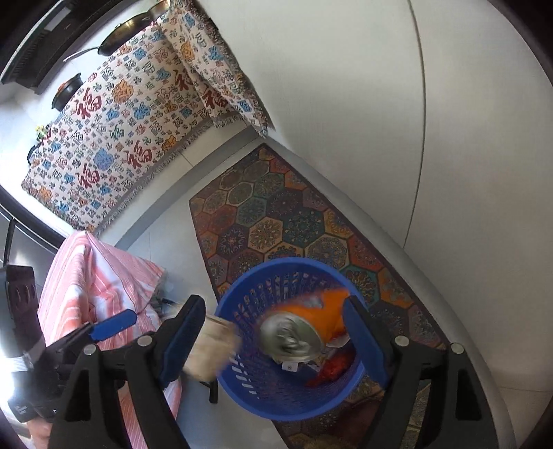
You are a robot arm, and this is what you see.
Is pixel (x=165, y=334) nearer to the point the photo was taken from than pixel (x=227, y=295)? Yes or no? Yes.
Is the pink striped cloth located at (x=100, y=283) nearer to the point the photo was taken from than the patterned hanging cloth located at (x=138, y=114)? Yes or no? Yes.
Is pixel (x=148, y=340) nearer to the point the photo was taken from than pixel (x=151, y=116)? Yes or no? Yes.
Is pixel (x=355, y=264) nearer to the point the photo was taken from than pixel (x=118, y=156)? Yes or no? Yes.
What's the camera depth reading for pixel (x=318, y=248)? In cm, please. 58.5 centimetres.
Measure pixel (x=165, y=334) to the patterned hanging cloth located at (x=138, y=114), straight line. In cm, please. 90.6 centimetres.
